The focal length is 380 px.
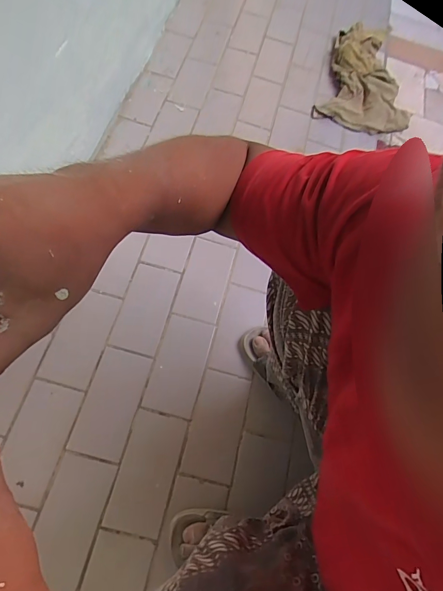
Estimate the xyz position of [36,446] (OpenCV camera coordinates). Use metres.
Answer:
(-0.325, 0.265, 0.663)

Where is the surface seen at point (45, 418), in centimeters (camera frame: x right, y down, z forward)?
(-31.7, 22.2, 67.9)

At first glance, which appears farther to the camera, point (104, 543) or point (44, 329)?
point (104, 543)

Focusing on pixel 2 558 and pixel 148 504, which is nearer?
pixel 2 558

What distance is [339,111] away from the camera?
3.521ft

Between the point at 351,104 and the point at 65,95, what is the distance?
31.85 inches

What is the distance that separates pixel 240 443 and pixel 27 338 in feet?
1.963

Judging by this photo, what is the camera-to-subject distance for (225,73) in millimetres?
1086

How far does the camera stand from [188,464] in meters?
0.696

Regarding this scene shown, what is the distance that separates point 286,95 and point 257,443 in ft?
3.109

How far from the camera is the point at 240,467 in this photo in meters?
0.699

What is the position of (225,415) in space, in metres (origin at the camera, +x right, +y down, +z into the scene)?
(0.009, 0.236, 0.746)

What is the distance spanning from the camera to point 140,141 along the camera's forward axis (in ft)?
3.408

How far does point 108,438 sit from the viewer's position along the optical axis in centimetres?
69.3

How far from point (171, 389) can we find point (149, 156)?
54.8 centimetres

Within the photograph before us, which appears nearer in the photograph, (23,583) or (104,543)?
(23,583)

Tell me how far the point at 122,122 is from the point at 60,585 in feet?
3.226

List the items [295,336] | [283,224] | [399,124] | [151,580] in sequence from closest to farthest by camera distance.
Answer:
[283,224] < [295,336] < [151,580] < [399,124]

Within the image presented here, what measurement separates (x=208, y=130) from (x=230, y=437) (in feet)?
2.617

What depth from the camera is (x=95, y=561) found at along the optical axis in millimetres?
613

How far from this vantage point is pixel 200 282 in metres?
0.837

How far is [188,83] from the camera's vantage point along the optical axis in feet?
3.426

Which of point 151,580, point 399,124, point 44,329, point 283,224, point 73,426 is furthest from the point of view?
point 399,124
